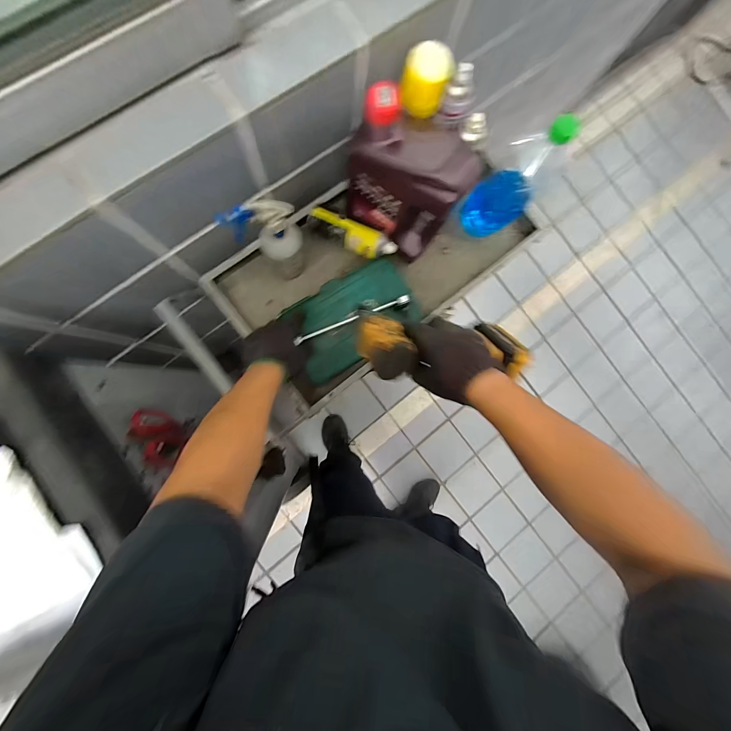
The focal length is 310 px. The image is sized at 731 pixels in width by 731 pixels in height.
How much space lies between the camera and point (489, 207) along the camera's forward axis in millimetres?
752

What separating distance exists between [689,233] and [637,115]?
0.694 meters

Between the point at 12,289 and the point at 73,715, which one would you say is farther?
the point at 12,289

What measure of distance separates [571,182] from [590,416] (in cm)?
117.2

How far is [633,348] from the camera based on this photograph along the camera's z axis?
5.123 feet

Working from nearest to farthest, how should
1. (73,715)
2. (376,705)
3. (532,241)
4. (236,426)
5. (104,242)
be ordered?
(73,715) → (376,705) → (236,426) → (104,242) → (532,241)

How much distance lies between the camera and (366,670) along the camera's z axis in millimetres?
216

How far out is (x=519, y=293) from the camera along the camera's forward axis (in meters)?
1.463

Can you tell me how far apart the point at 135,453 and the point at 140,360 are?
0.342 m

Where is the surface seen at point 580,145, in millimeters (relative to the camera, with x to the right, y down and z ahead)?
(1125, -1150, 1608)

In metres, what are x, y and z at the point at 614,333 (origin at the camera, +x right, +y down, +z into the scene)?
(1.271, -0.166, 1.573)

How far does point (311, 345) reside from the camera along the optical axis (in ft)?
2.043

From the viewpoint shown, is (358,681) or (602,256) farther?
(602,256)

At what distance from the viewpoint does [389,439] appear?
1.388 m

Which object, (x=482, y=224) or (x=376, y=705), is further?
(x=482, y=224)

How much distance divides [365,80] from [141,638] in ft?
2.348

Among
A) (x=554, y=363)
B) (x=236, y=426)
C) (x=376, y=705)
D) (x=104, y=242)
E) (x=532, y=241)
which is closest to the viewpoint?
(x=376, y=705)

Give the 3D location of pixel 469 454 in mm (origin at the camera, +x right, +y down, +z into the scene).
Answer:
(471, 404, 1394)

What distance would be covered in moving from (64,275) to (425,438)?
1.272m

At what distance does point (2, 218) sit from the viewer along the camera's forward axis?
44.2 cm

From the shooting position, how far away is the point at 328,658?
22.1 centimetres

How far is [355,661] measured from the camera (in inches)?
8.71

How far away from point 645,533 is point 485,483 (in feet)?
4.076
